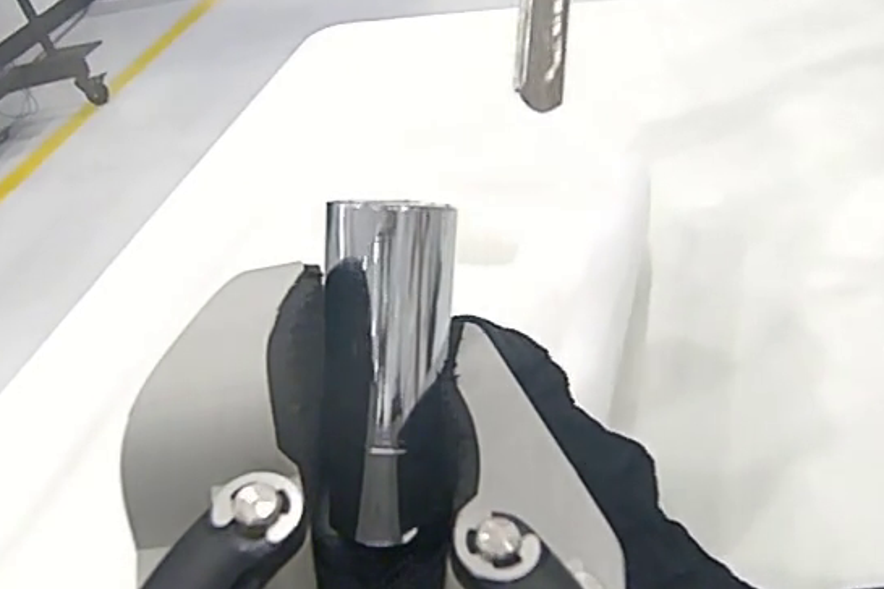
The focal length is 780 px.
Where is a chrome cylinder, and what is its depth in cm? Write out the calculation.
Location: (391, 259)
Edge pixels: (376, 544), (393, 203)
Size in pixels = sqrt((393 - 376)^2 + (544 - 203)^2) = 341 px
Physical size ≈ 4.7 cm
Distance from the camera = focal length * physical size / size in pixels = 780 * 4.7 / 341 = 10.8 cm
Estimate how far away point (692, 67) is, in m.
0.492
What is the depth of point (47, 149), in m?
2.345
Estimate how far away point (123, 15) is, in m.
3.284
